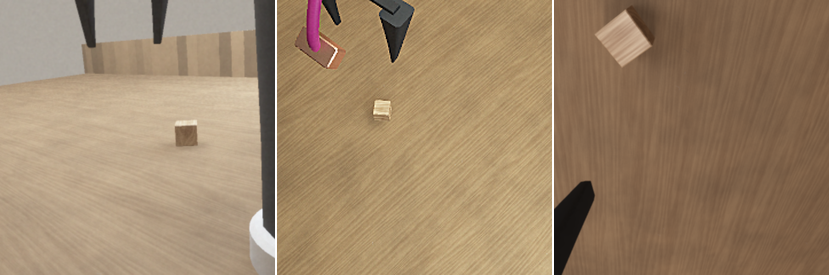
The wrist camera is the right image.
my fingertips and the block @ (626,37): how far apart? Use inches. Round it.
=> 4 in
